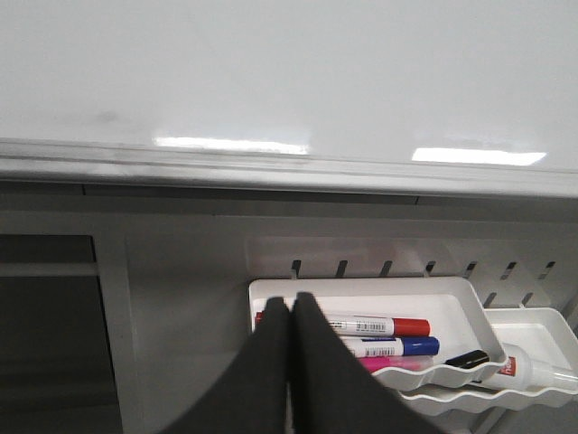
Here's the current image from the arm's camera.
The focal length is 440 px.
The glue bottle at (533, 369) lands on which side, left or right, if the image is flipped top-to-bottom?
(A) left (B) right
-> B
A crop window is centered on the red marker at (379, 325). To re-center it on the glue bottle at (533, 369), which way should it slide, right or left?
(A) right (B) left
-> A
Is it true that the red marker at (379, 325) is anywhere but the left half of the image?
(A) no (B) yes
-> B
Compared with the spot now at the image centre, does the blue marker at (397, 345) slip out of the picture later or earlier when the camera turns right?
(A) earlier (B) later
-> B
